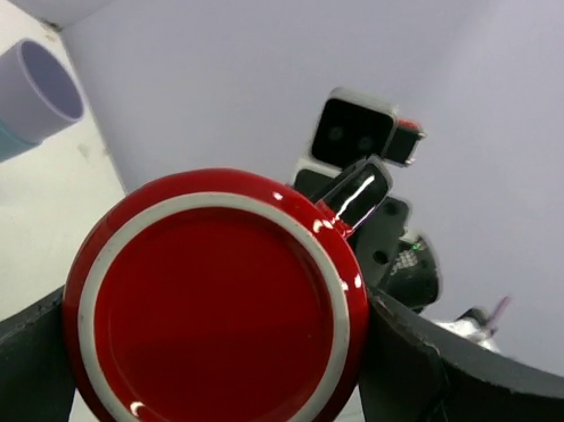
**Question:** To avoid crossing, the arm entering from the image's left edge should take which object, the tall lavender tumbler or the red mug? Answer in JSON.
**Answer:** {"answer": "the tall lavender tumbler"}

**Question:** If a tool sits on the left side of the tall lavender tumbler in the camera's view and pushes it sideways, will the tall lavender tumbler move away from the gripper? Answer in JSON.
**Answer:** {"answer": "no"}

**Question:** Would the red mug need a longer hook than the tall lavender tumbler to pull it in to the camera? Answer in JSON.
**Answer:** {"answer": "no"}

**Question:** If they were exactly equal in size, which would fill more of the frame: the tall lavender tumbler or the red mug? Answer in JSON.
**Answer:** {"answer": "the red mug"}

